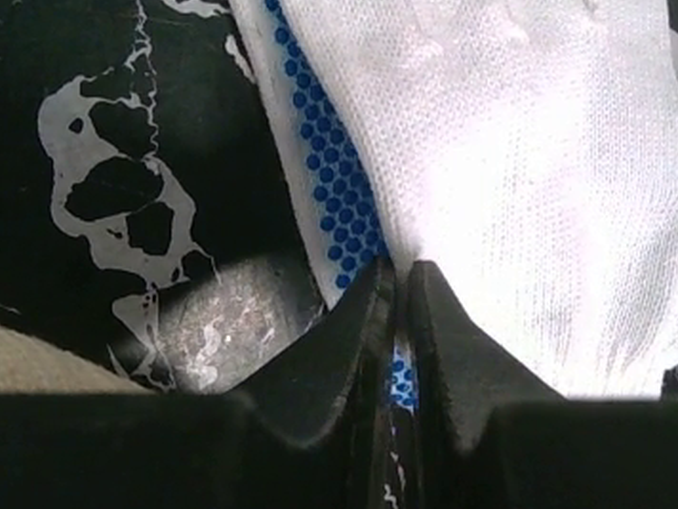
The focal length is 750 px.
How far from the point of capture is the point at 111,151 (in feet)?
0.46

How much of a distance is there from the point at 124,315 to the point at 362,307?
57 millimetres

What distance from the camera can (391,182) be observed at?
0.14m

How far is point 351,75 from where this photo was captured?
0.467 feet

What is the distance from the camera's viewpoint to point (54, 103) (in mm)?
133

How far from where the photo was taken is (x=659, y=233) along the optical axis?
0.18 meters

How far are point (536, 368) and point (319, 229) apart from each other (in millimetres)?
60

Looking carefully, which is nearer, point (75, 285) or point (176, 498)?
point (176, 498)

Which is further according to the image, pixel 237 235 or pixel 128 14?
pixel 237 235

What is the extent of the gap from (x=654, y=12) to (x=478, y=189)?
0.08 meters

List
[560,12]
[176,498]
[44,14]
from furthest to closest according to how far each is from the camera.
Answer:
[560,12] > [44,14] > [176,498]

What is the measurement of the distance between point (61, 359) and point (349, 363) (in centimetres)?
5.9

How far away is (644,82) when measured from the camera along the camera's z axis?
17.8 cm

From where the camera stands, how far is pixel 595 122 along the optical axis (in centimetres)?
17.2

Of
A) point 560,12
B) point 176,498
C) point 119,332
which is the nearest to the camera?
point 176,498

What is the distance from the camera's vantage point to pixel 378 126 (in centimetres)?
14.3

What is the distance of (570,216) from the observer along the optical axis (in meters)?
0.17

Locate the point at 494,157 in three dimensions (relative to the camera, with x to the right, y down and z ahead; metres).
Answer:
(0.034, -0.021, 0.159)

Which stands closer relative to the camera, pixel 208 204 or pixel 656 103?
pixel 208 204

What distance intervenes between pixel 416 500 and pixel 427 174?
0.327 ft

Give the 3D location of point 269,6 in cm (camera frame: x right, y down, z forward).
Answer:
(-1.4, -4.9, 14.4)

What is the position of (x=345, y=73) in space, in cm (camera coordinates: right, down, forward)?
(0.1, -3.5, 14.2)
